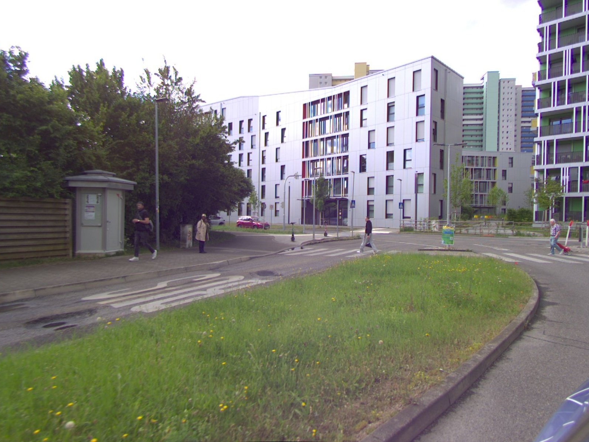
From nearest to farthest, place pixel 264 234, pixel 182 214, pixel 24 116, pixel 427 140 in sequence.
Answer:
pixel 24 116 < pixel 182 214 < pixel 264 234 < pixel 427 140

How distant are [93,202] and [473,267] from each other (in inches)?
444

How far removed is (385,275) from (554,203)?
117ft

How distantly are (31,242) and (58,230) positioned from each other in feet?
2.78

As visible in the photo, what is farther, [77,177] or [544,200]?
[544,200]

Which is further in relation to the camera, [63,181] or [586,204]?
[586,204]

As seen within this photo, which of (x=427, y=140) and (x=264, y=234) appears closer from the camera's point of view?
(x=264, y=234)

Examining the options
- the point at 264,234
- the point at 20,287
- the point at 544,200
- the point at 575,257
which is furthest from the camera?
the point at 544,200

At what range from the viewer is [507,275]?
8515mm

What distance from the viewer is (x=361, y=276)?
327 inches

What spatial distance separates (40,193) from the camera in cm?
1051

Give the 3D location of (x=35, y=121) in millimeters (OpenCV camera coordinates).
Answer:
(-7942, -2932, 10958)

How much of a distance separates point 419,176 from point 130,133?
33745 mm

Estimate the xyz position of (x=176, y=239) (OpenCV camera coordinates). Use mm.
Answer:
(-6592, 1007, 20317)

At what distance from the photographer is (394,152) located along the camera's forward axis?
142 feet

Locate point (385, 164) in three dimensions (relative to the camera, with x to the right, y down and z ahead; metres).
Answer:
(10.87, -6.52, 44.14)

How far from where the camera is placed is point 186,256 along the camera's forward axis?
12.5 m

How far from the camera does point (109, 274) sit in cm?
861

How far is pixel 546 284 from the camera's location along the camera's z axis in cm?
863

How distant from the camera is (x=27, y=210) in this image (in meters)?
10.2

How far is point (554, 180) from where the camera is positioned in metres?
35.3

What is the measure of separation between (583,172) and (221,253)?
3762 centimetres

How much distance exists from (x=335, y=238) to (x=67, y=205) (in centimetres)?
1872
